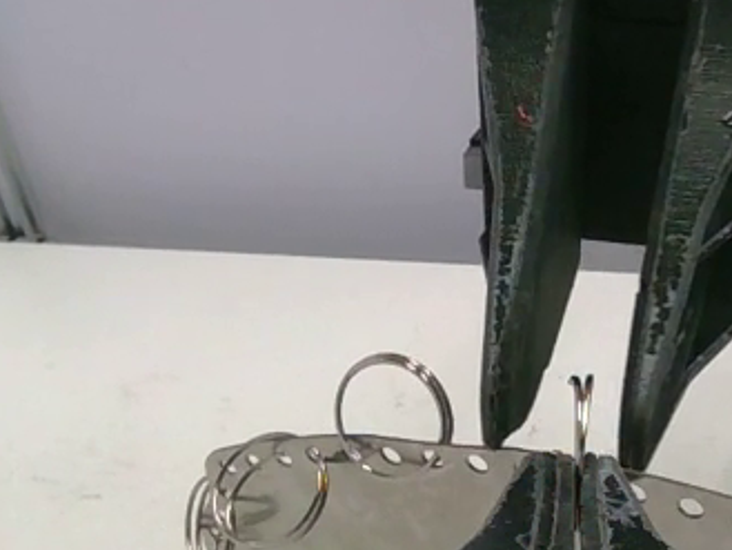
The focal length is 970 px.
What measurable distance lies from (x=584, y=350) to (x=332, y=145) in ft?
1.017

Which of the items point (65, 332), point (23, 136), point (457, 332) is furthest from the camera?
point (23, 136)

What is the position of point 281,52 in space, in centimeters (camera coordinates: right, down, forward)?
(-6.1, -17.6, 82.4)

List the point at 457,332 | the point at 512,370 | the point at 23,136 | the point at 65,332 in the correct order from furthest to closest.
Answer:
the point at 23,136, the point at 65,332, the point at 457,332, the point at 512,370

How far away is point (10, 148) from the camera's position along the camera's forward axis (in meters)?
0.963

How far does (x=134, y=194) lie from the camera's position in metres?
0.945

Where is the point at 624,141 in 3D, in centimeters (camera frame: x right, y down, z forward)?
(5.2, -2.7, 19.1)

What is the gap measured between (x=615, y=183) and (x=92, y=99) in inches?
30.63

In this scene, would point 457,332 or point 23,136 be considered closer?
point 457,332

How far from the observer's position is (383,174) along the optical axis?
2.771 ft

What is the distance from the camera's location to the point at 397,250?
2.874ft

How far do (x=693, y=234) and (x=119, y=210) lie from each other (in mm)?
854

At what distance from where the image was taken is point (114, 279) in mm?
844

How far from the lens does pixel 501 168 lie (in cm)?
16.8

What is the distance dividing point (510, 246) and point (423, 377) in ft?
1.580

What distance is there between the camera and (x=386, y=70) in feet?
2.623

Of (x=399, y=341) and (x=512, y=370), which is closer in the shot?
(x=512, y=370)

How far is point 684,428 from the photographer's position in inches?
21.70

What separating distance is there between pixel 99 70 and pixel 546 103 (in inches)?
30.61

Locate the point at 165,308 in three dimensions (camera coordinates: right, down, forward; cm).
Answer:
(-14.6, 2.7, 79.1)

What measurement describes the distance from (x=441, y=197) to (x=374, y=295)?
12.5 centimetres

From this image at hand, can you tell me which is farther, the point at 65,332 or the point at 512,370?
the point at 65,332

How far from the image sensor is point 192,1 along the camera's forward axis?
83.0 cm
